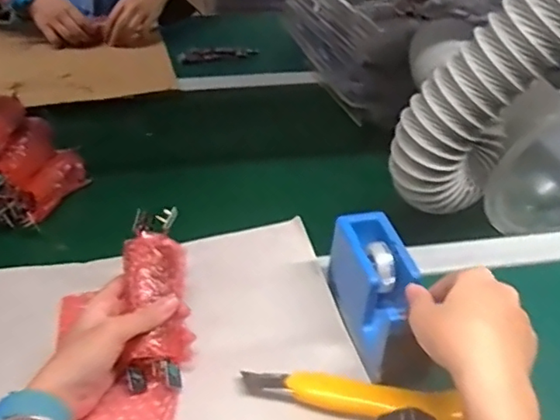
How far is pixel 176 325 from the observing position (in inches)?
18.60

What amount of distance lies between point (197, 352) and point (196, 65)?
1.969ft

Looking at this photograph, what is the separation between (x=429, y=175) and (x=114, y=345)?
312mm

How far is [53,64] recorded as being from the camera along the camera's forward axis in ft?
3.021

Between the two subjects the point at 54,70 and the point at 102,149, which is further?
the point at 54,70

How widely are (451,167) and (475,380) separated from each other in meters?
0.262

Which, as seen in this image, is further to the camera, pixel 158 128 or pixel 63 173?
pixel 158 128

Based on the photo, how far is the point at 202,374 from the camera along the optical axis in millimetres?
479

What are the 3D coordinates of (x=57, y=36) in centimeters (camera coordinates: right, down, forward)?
(-38.4, -29.8, 102.2)

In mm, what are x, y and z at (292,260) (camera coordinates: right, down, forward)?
(12, 49, 573)

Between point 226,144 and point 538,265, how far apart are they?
1.381 feet

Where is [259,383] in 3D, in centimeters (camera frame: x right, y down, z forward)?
(-1.6, 13.5, 45.9)

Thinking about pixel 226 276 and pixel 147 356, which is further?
pixel 226 276

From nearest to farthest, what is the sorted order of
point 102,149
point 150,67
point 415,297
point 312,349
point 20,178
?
point 415,297
point 312,349
point 20,178
point 102,149
point 150,67

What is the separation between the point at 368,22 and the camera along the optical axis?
0.815 meters

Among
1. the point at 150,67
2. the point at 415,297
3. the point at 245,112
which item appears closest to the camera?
the point at 415,297

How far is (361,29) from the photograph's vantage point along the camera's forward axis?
32.50 inches

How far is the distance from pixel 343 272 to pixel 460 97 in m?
0.184

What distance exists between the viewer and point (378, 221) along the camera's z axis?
1.714 ft

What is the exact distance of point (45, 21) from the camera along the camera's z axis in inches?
41.13

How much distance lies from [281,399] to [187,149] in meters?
0.428

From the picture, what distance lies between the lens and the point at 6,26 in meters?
1.061

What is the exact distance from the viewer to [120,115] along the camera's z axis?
2.665ft
